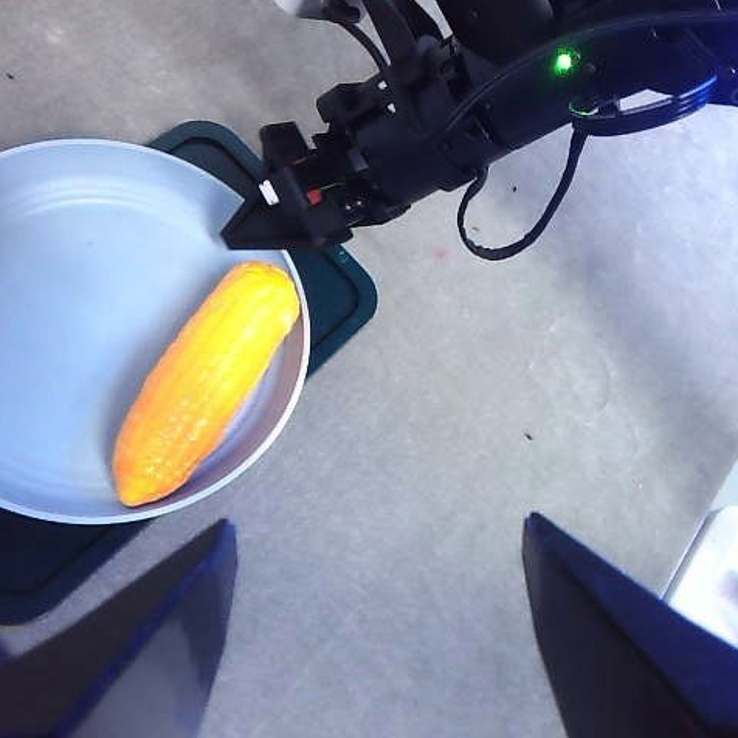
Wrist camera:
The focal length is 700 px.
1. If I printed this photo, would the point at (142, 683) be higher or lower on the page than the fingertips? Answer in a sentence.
The point at (142, 683) is lower in the photo.
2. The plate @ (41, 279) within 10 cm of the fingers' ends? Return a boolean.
false
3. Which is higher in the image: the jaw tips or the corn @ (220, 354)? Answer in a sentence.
In the image, the corn @ (220, 354) appears higher than the jaw tips.
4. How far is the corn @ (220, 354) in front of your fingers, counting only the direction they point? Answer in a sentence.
Depth-wise, along the approach, the corn @ (220, 354) lies in front of the fingers by 0.215 m.
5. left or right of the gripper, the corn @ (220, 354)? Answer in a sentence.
To bring the tool in line with the corn @ (220, 354), nudge it left.
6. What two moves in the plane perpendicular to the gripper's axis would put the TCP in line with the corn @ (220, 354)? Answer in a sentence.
The in-plane displacement from the gripper axis to the corn @ (220, 354) amounts to 0.079 m to the left and 0.042 m down.
